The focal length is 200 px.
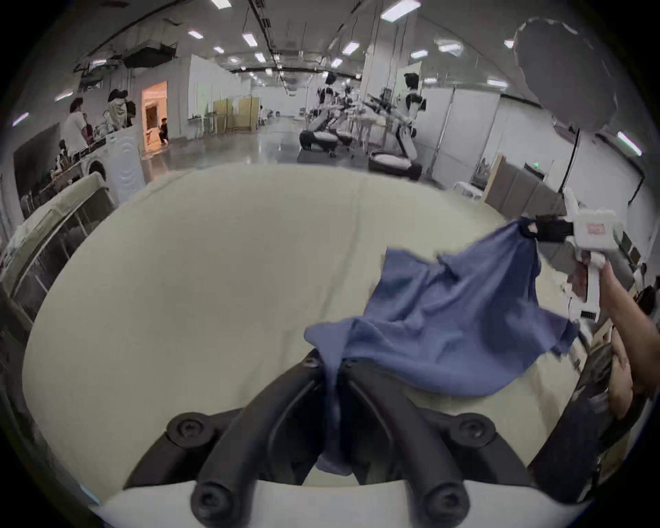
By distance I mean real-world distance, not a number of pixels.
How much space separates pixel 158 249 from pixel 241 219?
21.4 centimetres

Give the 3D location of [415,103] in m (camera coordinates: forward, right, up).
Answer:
(1.633, 0.998, 1.884)

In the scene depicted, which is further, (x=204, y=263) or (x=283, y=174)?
(x=283, y=174)

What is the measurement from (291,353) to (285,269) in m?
0.151

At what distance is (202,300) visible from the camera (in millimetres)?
259

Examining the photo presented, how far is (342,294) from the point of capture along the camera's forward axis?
12.19 inches

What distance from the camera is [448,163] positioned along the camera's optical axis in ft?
8.244

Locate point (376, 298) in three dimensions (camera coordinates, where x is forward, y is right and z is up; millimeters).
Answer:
(304, 74, -54)

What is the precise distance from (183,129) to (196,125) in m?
0.491

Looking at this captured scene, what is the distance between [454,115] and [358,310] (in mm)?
3632

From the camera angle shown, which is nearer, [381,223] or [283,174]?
[381,223]

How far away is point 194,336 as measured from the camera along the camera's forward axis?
0.215 metres

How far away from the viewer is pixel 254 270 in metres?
0.319

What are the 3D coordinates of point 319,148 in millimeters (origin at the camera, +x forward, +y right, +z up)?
(3168, -194, 2122)

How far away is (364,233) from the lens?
0.453m

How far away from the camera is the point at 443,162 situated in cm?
261.5

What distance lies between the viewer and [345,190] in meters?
0.652

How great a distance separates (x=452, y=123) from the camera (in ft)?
7.225

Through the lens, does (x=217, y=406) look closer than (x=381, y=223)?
Yes

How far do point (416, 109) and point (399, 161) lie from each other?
0.721 m

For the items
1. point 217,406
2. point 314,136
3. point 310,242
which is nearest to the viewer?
point 217,406

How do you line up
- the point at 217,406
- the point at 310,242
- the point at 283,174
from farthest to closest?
1. the point at 283,174
2. the point at 310,242
3. the point at 217,406

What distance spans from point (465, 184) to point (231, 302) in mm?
2134
